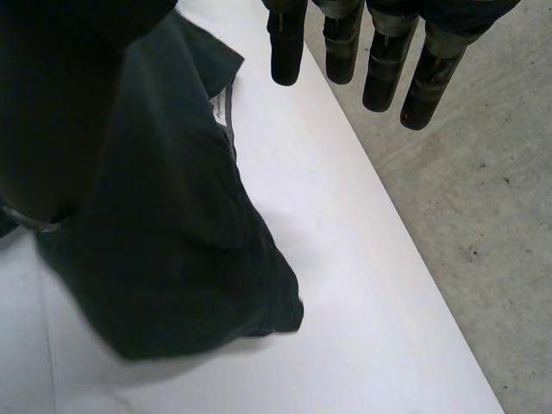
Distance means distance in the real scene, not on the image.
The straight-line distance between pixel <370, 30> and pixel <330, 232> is 46.0cm.
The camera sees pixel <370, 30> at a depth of 65.4cm.
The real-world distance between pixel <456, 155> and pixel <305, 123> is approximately 25.2cm.
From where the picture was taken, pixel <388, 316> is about 40.4cm away.
